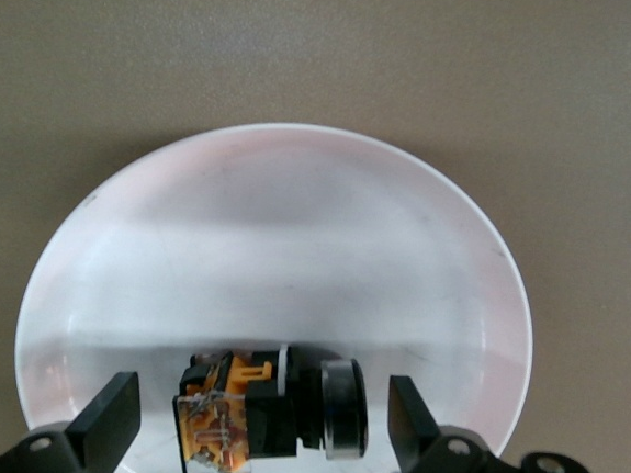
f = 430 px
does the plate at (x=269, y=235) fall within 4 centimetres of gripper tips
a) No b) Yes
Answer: a
